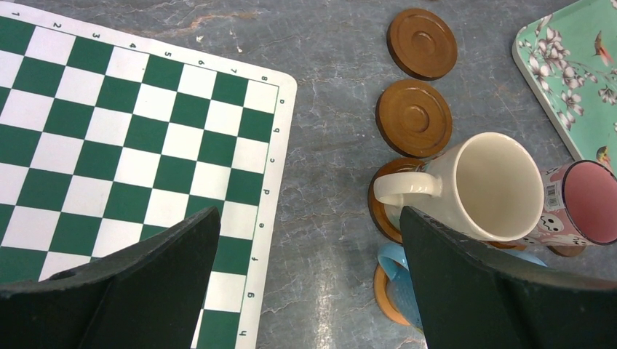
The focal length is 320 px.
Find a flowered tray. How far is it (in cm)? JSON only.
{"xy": [564, 47], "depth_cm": 53.4}
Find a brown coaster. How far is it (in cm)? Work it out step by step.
Position in the image: (423, 47)
Opposite edges: (395, 18), (448, 71)
Apparent span = sqrt((448 - 395)**2 + (71 - 18)**2) = 75 px
Physical span ~ 10.7 cm
Distance = focal length * physical span / apparent span = 320 * 10.7 / 75 = 45.7 cm
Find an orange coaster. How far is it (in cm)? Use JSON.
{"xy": [405, 163], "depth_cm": 39.5}
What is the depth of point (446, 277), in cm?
9.9
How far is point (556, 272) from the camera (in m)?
0.075
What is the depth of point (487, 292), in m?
0.076
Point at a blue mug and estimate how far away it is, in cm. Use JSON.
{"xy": [391, 254], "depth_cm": 28.5}
